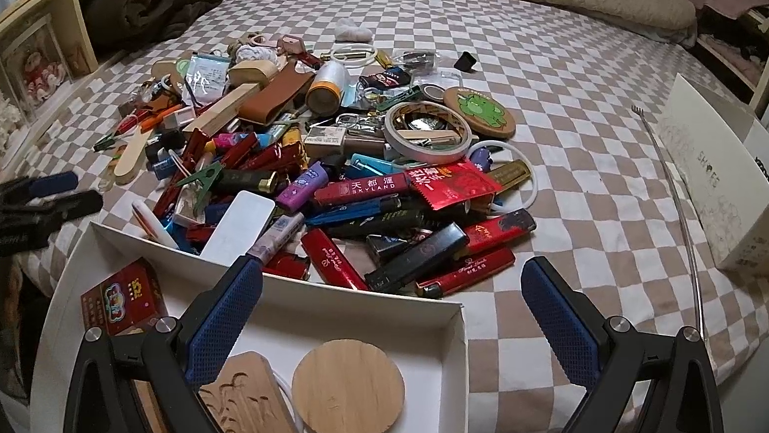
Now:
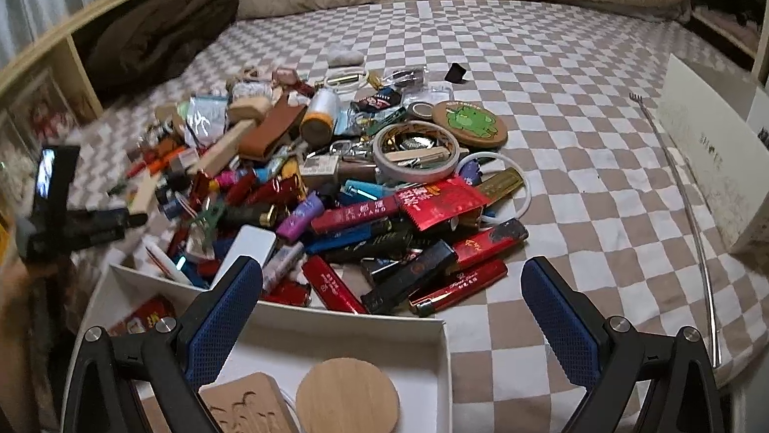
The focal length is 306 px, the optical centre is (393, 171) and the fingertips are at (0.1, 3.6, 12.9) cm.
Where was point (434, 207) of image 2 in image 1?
[447, 189]
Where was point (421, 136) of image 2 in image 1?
[432, 118]
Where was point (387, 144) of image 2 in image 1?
[396, 121]
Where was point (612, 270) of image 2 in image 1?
[612, 270]
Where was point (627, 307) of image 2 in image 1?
[626, 307]
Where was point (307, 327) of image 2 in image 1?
[306, 304]
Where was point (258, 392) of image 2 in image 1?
[249, 374]
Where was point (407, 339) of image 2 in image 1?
[415, 323]
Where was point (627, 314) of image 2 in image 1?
[626, 314]
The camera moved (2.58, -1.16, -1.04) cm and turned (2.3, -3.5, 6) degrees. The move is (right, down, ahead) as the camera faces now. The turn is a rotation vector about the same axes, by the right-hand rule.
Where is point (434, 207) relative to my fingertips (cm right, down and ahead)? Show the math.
In image 1: (447, 189)
Lens distortion: small
Corrected for the turn = (447, 189) rotated by (-2.3, 3.5, -6) degrees = (469, 195)
Parallax in x = 469 − 434 = 35 px
Pixels from centre = 469 − 393 = 76 px
Depth = (focal length × move right − pixels from centre × move ahead) / parallax = (306 × 2.58 − 76 × (-1.04)) / 35 = (789.48 − (-79.04)) / 35 = 868.52 / 35 = 24.8 cm
Right of the camera = (x − centre x) × depth / focal length = (434 − 393) × 24.8 / 306 = 3.3 cm
Down from the camera = (y − centre y) × depth / focal length = (207 − 171) × 24.8 / 306 = 2.9 cm
From the fingertips = (right, down, depth) − fingertips = (3.3, 2.9, 24.8) − (0.1, 3.6, 12.9) = (3.2, -0.7, 11.9) cm
Between the fingers? no
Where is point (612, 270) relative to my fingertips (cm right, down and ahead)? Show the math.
In image 1: (612, 270)
Lens distortion: too large to triangulate
Estimated depth ≈ 20.5 cm
Right of the camera ≈ 19.0 cm
Down from the camera ≈ 8.6 cm
From the fingertips = (right, down, depth) − fingertips = (19.0, 8.6, 20.5) − (0.1, 3.6, 12.9) = (18.9, 5.0, 7.6) cm
Between the fingers? no
